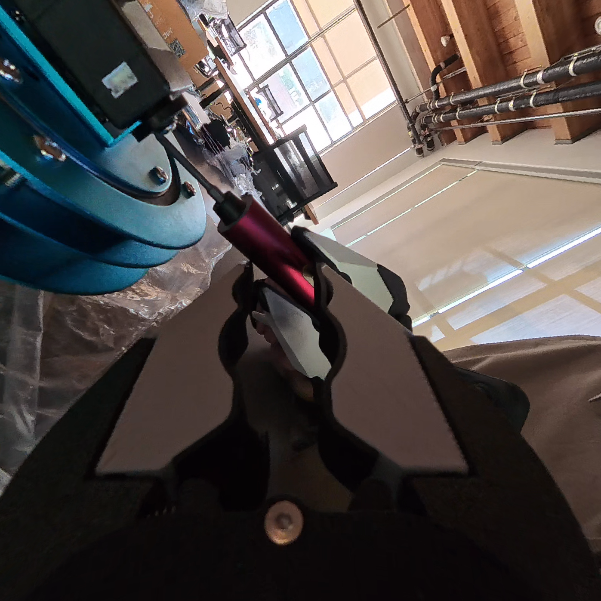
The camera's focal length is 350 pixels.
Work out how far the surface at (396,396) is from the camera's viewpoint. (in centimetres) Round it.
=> 8 centimetres
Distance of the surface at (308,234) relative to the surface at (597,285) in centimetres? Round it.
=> 262 centimetres
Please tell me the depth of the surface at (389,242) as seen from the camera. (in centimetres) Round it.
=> 418 centimetres
